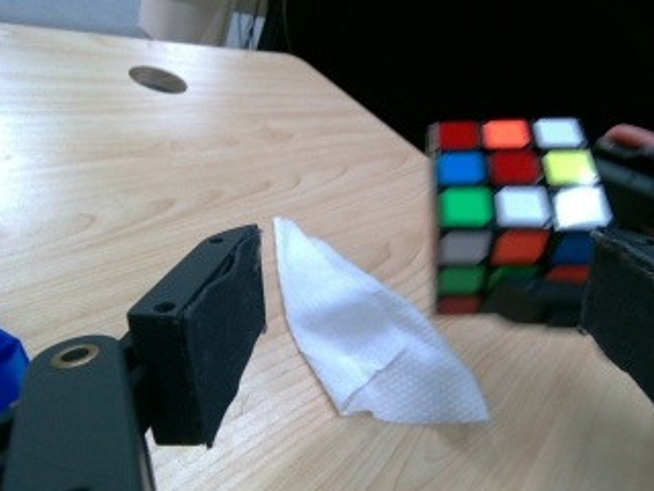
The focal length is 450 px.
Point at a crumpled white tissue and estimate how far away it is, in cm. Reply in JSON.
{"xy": [366, 328], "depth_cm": 28.2}
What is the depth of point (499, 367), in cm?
31.1
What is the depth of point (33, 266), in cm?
21.7
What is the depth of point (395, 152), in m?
0.519
